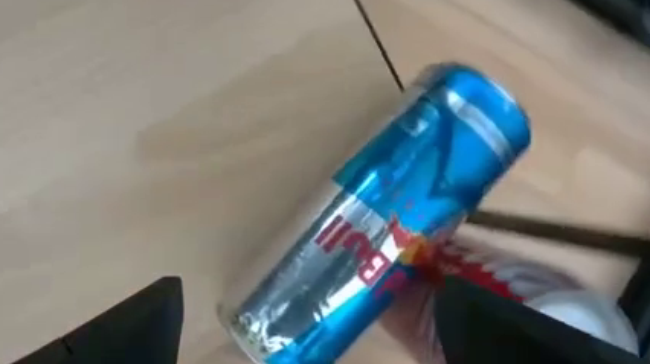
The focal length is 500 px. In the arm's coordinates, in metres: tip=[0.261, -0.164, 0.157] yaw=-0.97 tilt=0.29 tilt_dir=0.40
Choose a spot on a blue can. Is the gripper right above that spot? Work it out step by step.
Blue can: at (379, 250)
Where the gripper would land: (280, 237)
Error right in the image ≈ 0.036 m
Error up in the image ≈ -0.003 m
Image right, in the arm's axes = (cos(yaw), sin(yaw)) = (cos(-0.97), sin(-0.97)) = (0.565, -0.825)
Image up, in the arm's axes = (-sin(yaw), cos(yaw)) = (0.825, 0.565)
Move = error right · image right + error up · image up = 0.036 · (0.565, -0.825) + (-0.003) · (0.825, 0.565) = (0.018, -0.031) m
Goal = tip + move = (0.261, -0.164) + (0.018, -0.031) = (0.279, -0.195) m
Length of the move = √(0.018² + (-0.031)²) = 0.036 m
Lined up (within 0.02 m)? 0.036 ≥ 0.02, so no
